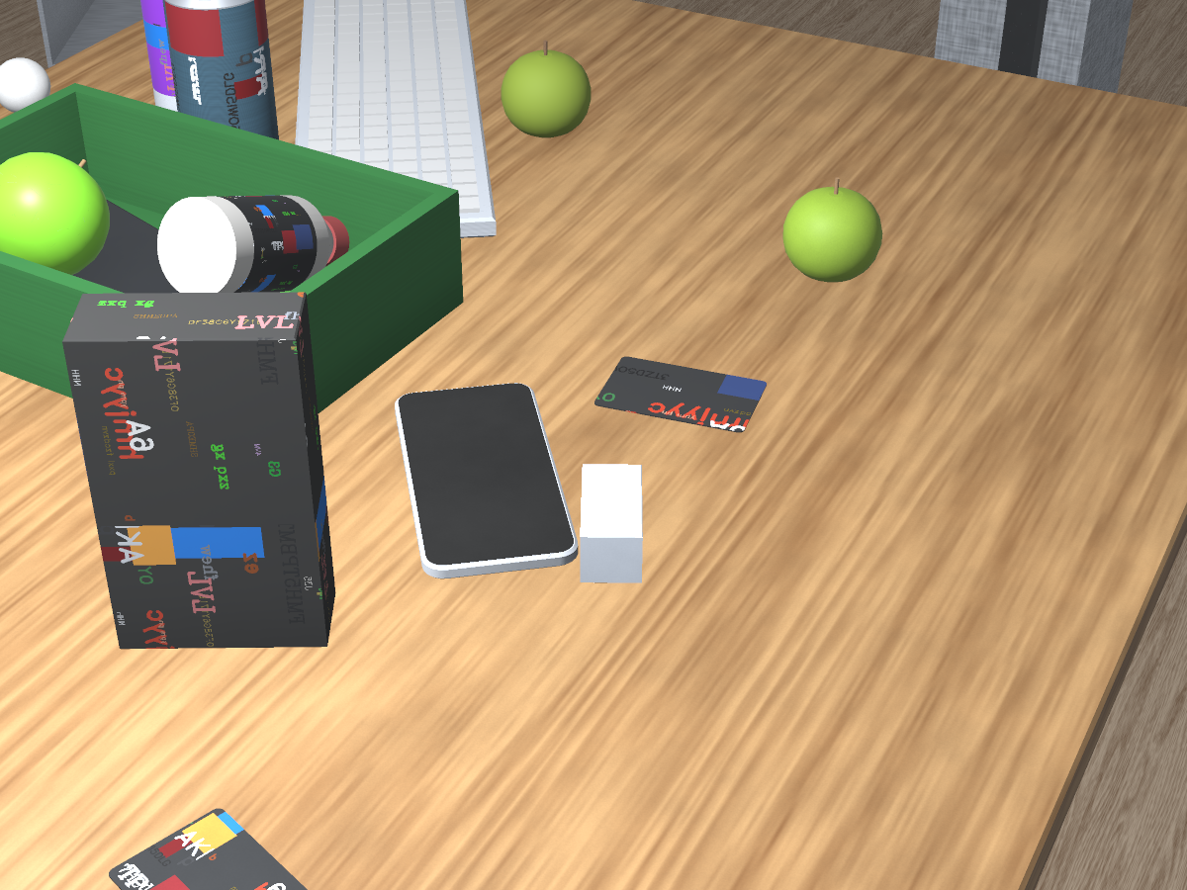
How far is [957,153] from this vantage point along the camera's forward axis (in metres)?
1.291

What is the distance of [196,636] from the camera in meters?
0.851

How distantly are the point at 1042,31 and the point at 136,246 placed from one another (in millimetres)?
1661

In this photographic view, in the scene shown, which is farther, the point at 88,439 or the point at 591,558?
the point at 591,558

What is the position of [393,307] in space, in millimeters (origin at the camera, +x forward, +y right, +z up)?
(1052, -114, 78)

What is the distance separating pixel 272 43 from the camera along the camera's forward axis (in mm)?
1452

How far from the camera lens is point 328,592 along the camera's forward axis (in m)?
0.862

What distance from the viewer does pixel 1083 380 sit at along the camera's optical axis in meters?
1.048

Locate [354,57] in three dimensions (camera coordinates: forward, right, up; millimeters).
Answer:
(1385, -179, 289)

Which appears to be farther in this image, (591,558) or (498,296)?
(498,296)

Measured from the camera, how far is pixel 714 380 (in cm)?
104.6

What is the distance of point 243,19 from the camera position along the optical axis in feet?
3.962

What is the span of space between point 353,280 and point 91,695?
11.29 inches

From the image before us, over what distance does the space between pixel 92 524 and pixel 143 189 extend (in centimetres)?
34.1

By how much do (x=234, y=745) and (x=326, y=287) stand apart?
0.284 m

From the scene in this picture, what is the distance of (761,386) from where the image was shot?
3.414 ft

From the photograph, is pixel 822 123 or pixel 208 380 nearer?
pixel 208 380
